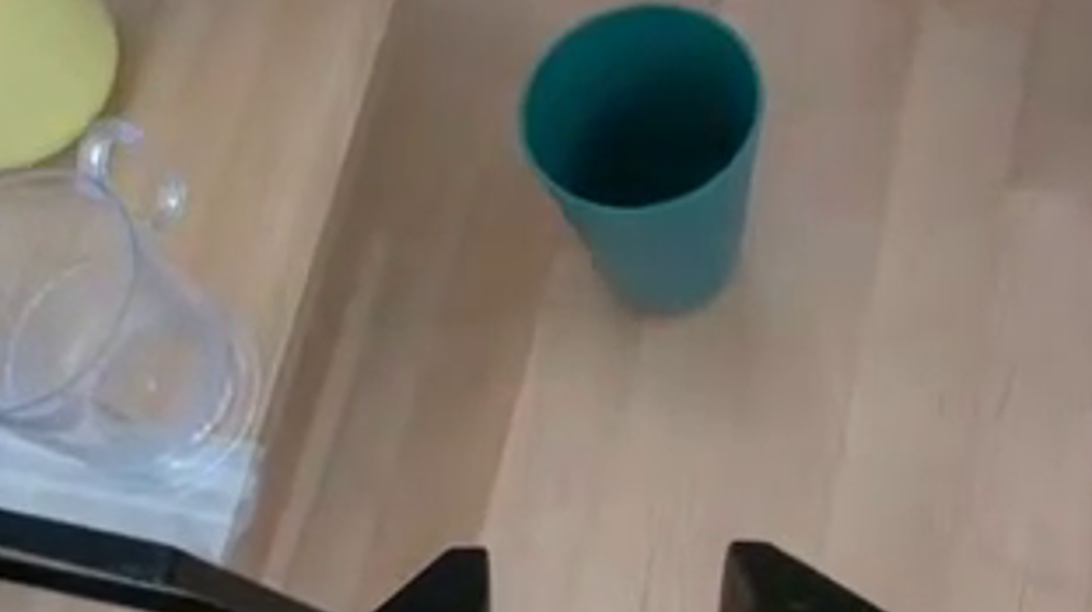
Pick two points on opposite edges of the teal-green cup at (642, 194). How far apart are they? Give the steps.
True span ≈ 12.2 cm
Endpoints: (642, 5), (642, 309)
Span in pixels = 309 - 5 = 304 px
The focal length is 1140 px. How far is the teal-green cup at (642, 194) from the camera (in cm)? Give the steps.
Distance from the camera = focal length * true span / span in pixels = 1140 * 12.2 / 304 = 45.8 cm
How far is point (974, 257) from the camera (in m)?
0.474
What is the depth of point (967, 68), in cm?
50.4
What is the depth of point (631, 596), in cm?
46.3
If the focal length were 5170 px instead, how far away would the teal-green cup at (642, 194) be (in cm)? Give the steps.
Distance from the camera = focal length * true span / span in pixels = 5170 * 12.2 / 304 = 207.5 cm
